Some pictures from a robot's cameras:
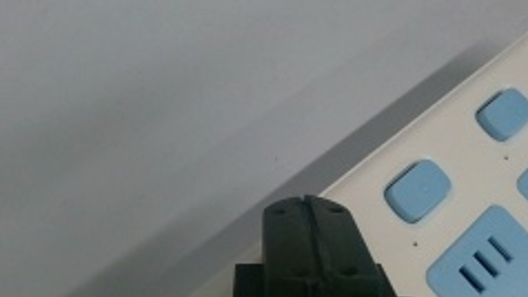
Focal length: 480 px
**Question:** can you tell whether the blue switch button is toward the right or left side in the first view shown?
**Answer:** right

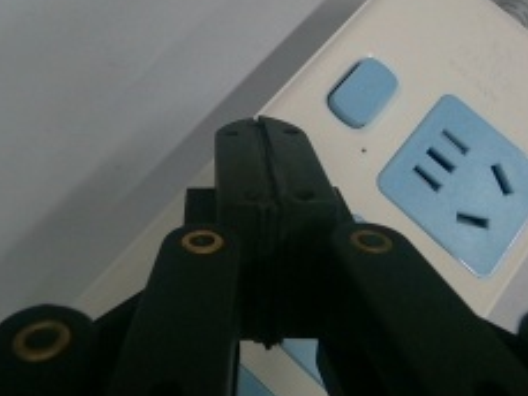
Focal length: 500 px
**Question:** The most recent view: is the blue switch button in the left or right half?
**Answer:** right

